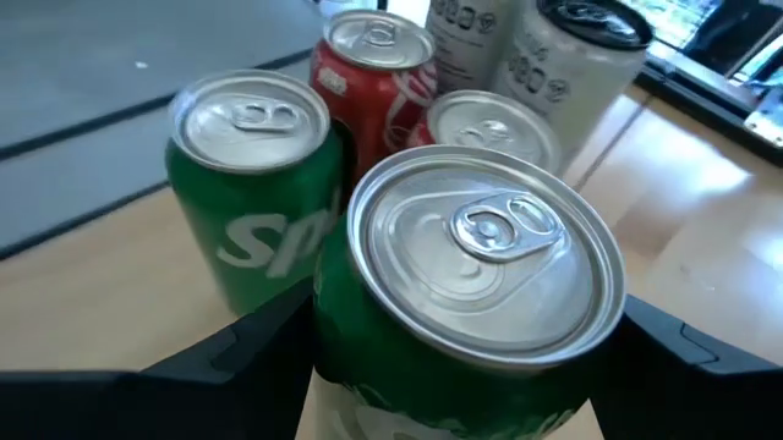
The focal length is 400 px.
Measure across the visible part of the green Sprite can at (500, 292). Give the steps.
Real size ≈ 6.0 cm
Edge pixels: (316, 292), (623, 292)
Apparent size = 623 - 316 = 307 px
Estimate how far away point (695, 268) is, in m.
0.366
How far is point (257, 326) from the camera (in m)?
0.074
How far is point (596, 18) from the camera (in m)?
0.169
